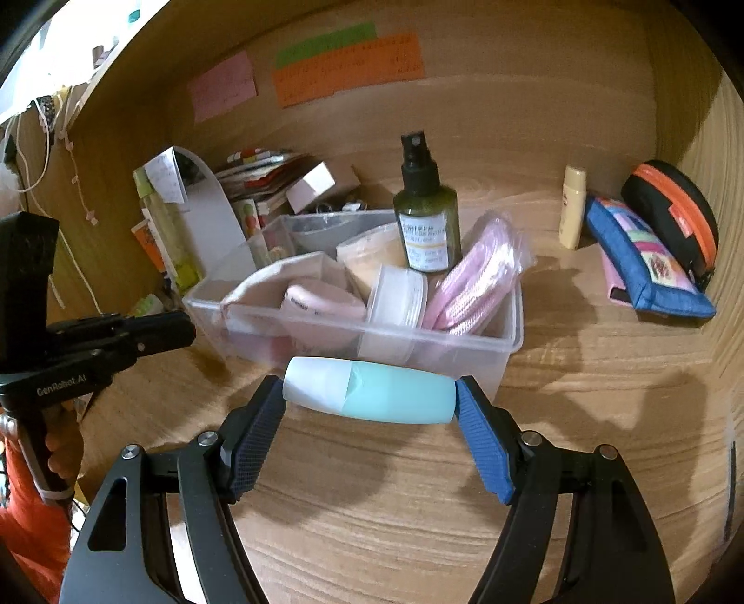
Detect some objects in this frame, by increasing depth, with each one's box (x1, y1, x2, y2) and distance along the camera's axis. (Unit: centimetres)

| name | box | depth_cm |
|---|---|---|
| pink mesh bundle | [422, 212, 534, 335] | 14.8 |
| dark green spray bottle | [393, 131, 461, 274] | 15.8 |
| round white container | [358, 265, 428, 365] | 17.2 |
| clear plastic bin | [184, 210, 523, 397] | 19.9 |
| cream yellow bottle | [558, 165, 586, 249] | 24.3 |
| orange sticky note | [273, 33, 425, 107] | 26.2 |
| pink sticky note | [187, 51, 257, 123] | 30.5 |
| small white box | [286, 161, 360, 213] | 31.3 |

